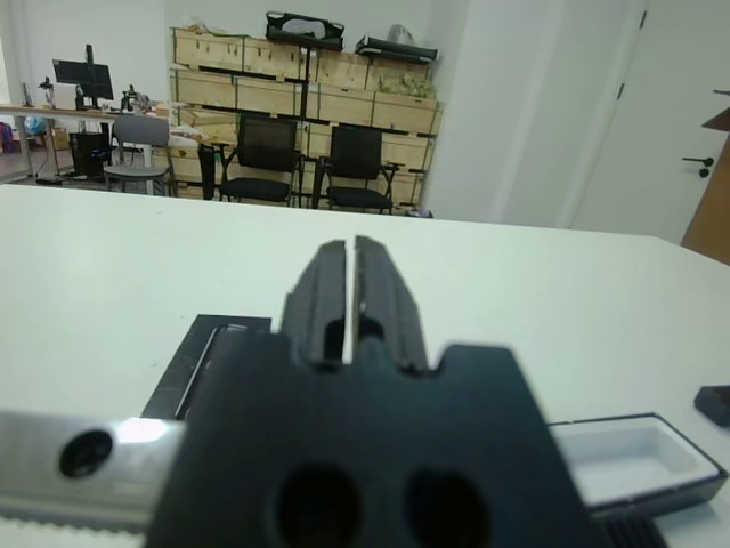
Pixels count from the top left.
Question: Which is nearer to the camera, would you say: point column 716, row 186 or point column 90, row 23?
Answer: It's point column 716, row 186.

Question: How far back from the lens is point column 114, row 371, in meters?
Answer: Depth: 0.22 m.

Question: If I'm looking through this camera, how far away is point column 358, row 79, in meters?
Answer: Around 2.82 m.

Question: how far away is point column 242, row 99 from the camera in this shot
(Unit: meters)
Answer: Close to 2.78 m.

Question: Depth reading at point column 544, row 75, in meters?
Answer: Roughly 2.46 m.

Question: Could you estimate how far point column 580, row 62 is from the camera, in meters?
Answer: It's roughly 2.41 m from the lens.

